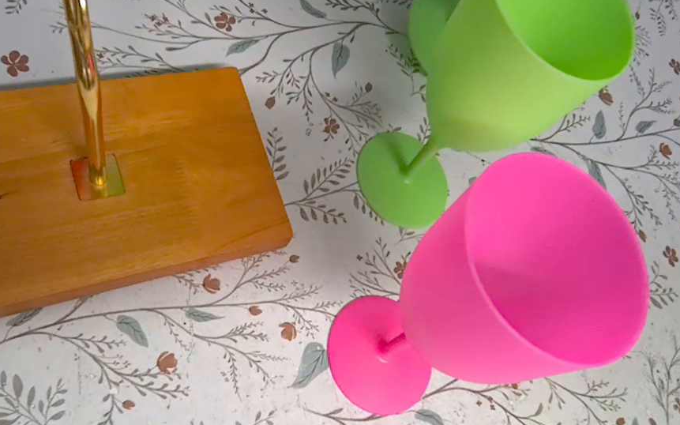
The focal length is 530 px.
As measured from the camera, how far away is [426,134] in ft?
1.449

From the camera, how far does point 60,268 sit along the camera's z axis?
0.914ft

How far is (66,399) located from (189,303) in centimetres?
8.5

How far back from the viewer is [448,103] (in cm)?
30.4

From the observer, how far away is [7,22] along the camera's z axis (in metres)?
0.350

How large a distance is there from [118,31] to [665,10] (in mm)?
567

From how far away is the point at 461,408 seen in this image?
1.164 ft

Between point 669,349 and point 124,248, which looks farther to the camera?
point 669,349

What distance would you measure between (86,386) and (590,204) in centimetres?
26.6

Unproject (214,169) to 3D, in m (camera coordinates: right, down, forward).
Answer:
(-0.080, -0.024, 0.338)

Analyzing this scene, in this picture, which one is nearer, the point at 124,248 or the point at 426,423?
the point at 124,248

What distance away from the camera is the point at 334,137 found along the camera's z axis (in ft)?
1.341

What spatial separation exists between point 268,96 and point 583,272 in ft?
0.809

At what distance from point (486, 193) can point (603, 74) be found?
0.320 ft

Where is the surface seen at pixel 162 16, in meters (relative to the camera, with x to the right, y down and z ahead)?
(-0.129, -0.129, 0.396)

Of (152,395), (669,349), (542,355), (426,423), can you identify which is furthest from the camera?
(669,349)

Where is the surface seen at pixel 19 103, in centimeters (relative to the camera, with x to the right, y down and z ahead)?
(-18.8, -5.8, 30.8)

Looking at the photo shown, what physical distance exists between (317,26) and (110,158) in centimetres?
20.5

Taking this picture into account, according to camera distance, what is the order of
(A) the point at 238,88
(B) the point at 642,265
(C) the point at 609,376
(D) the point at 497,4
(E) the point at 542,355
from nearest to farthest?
(E) the point at 542,355
(B) the point at 642,265
(D) the point at 497,4
(A) the point at 238,88
(C) the point at 609,376

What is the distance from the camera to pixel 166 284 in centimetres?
31.6

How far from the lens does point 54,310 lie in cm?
28.7

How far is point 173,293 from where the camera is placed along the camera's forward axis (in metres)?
0.315
